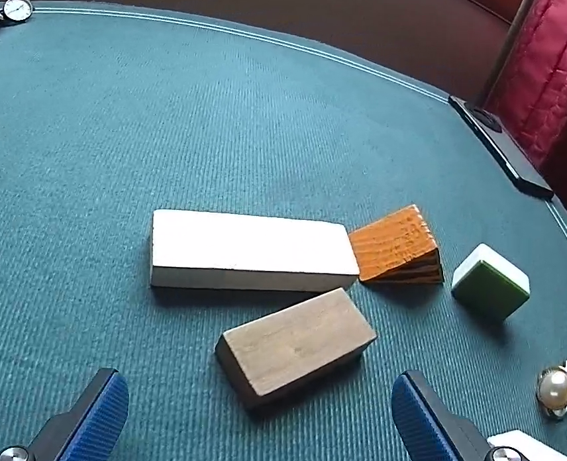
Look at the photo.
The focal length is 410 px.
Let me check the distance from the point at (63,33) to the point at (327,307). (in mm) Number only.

323

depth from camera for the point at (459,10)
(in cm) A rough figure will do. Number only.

56

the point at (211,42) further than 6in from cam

yes

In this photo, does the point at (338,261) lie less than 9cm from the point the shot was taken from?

no

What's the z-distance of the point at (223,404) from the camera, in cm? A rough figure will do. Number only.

14

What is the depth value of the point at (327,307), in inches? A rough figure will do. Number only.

6

